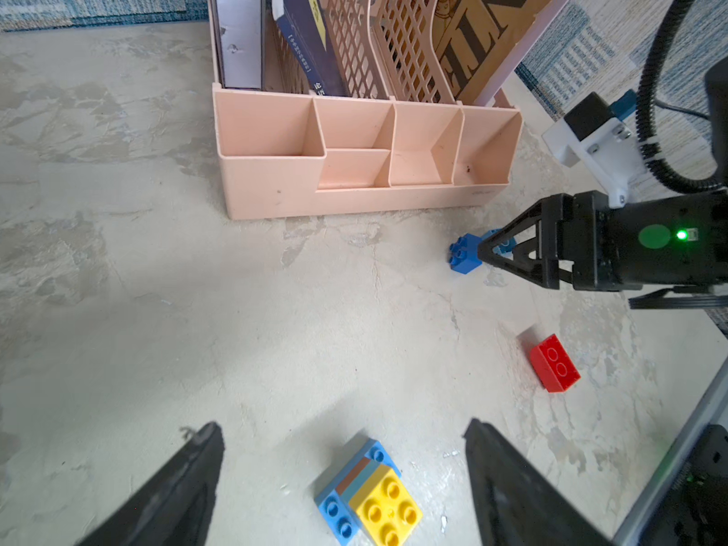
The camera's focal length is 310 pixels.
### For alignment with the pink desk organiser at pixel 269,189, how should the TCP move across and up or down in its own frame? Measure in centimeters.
7.1 centimeters left / 2.3 centimeters up

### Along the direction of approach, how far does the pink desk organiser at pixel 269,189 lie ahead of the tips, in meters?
0.203 meters

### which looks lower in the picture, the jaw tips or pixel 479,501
pixel 479,501

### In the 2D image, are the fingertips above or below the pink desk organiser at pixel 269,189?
below

